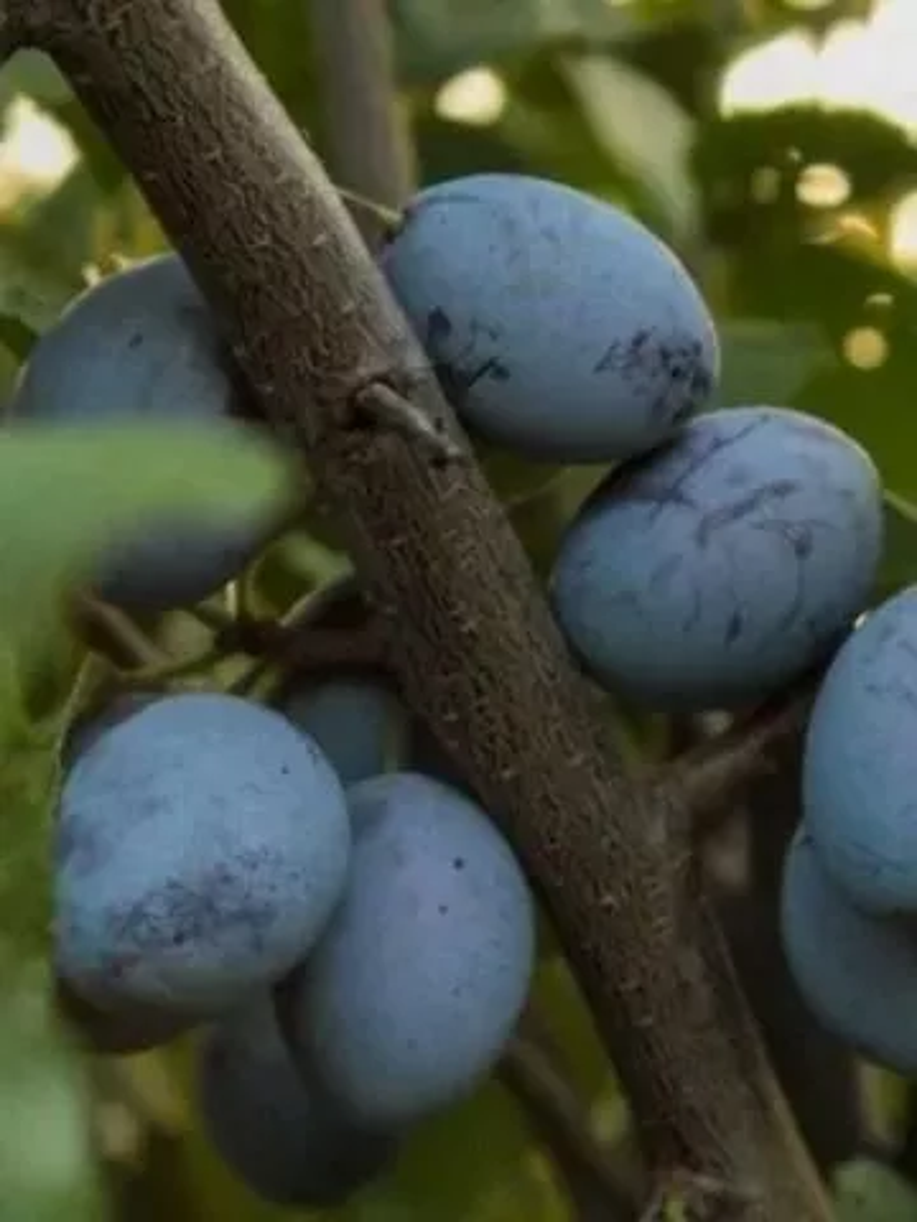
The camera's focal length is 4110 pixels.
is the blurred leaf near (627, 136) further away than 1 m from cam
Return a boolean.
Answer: False
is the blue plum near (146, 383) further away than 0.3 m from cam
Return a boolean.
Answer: True
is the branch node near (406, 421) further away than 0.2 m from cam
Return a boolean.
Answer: True
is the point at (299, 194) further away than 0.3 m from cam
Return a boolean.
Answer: True
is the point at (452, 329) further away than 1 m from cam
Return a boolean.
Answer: False
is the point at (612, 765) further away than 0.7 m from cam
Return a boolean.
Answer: False
